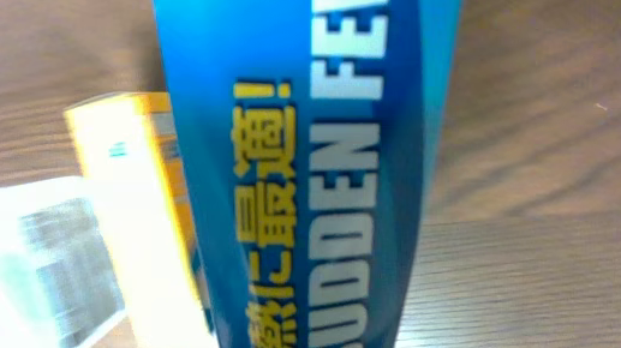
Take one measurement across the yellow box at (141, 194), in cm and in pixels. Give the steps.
Physical span ≈ 14.5 cm
Endpoints: (113, 94), (185, 346)
Span in the image = √((185 − 113)² + (346 − 94)²) = 262 px
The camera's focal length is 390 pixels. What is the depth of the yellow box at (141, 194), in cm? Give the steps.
Depth = focal length × physical span / span in the image = 390 × 14.5 / 262 = 21.6 cm
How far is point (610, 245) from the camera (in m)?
0.213
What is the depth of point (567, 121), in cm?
20.3
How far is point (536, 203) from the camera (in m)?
0.216
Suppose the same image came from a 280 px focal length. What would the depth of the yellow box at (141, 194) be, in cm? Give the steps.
Depth = focal length × physical span / span in the image = 280 × 14.5 / 262 = 15.5 cm
